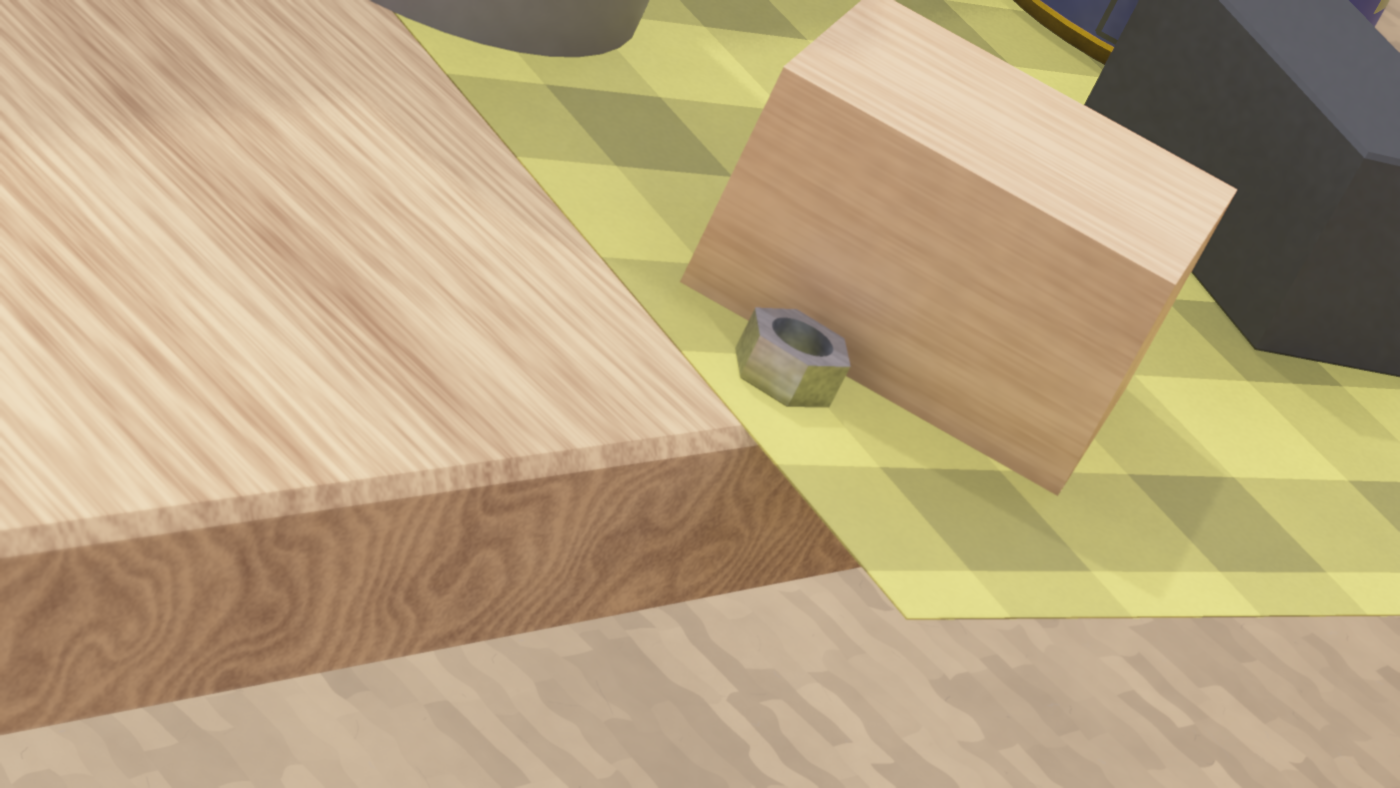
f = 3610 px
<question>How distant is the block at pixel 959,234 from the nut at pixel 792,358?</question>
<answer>Estimated: 2.8 centimeters.</answer>
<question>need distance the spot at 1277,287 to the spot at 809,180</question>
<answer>10.2 centimeters</answer>
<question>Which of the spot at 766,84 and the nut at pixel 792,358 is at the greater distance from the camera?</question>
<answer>The spot at 766,84 is further away.</answer>
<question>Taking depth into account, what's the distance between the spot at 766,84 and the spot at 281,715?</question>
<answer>About 149.6 centimeters apart.</answer>
